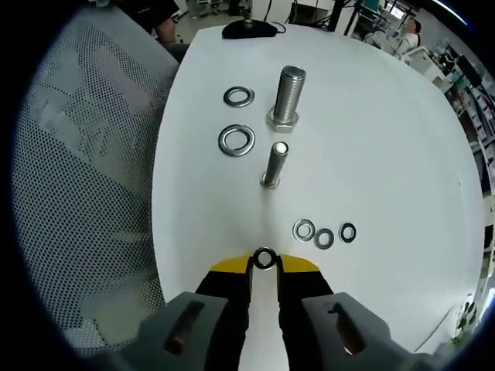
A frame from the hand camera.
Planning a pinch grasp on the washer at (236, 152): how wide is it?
It's about 35 mm across.
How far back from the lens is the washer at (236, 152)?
Approximately 149 mm.
